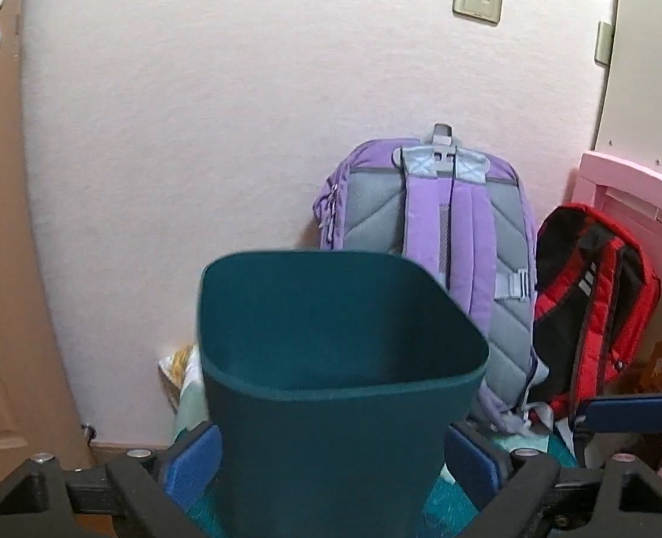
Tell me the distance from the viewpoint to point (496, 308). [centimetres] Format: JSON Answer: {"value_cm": 62.2}
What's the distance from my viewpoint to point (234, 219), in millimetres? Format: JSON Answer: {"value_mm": 706}
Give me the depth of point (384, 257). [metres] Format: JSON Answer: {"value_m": 0.470}
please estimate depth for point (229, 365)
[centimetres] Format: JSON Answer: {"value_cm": 46.2}
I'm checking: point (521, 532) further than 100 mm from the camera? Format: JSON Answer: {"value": false}
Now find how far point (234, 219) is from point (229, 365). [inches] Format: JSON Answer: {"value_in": 12.1}
